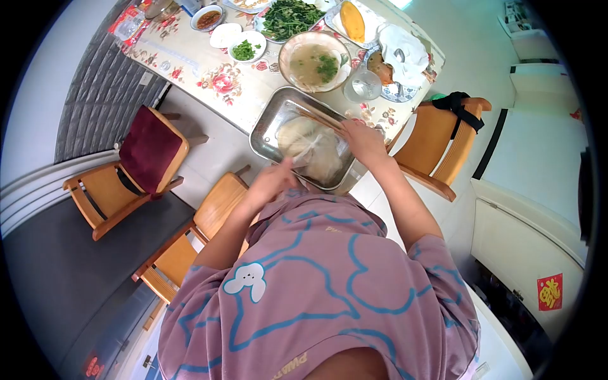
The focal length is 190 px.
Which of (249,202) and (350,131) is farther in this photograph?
(350,131)

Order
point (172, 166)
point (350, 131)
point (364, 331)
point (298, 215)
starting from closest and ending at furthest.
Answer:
point (364, 331) → point (298, 215) → point (350, 131) → point (172, 166)

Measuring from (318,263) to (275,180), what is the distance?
198 millimetres

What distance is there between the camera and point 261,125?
20.41 inches

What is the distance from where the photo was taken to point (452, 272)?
0.208 meters

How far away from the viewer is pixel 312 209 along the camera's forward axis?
0.347 metres

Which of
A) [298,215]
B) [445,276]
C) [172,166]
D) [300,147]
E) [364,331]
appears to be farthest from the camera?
[172,166]

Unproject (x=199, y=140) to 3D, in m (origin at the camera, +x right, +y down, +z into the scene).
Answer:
(-0.682, -0.393, 1.220)

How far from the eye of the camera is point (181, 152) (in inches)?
32.81

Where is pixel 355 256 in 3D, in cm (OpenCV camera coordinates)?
(7.9, 8.1, 24.3)

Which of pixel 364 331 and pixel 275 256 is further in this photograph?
pixel 275 256

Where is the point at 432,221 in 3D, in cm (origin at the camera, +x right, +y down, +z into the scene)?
(26.3, 4.8, 30.4)

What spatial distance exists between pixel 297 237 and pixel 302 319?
0.129 metres

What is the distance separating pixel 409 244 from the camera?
34.6 centimetres

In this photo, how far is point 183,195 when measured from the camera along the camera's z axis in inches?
50.16

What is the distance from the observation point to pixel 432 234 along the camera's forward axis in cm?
29.3

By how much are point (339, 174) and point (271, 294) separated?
444 mm

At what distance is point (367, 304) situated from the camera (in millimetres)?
172

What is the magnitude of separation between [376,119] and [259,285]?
54.6 cm

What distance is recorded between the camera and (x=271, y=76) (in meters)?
0.495

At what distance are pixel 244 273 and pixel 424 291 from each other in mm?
236

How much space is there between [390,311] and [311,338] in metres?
0.089

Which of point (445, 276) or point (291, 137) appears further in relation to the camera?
point (291, 137)
